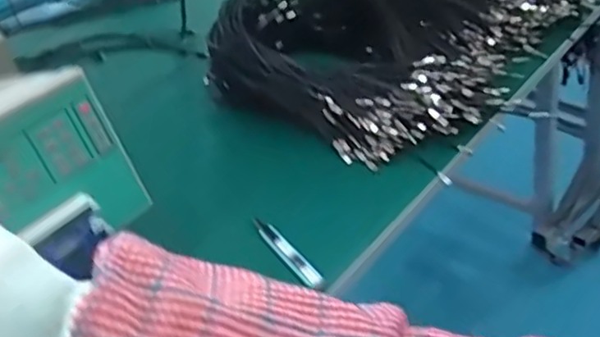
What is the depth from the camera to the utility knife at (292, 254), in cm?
73.2
